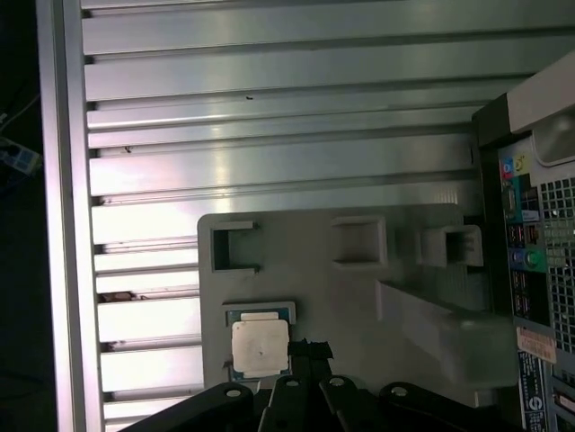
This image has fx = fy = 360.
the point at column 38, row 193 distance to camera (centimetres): 108.8
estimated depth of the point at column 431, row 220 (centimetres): 29.1
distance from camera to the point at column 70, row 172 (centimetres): 29.2
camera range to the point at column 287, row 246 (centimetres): 28.7
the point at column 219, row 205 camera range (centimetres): 29.3
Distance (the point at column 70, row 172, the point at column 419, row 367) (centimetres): 32.8
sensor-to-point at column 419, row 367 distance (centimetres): 28.6
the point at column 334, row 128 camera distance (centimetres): 29.8
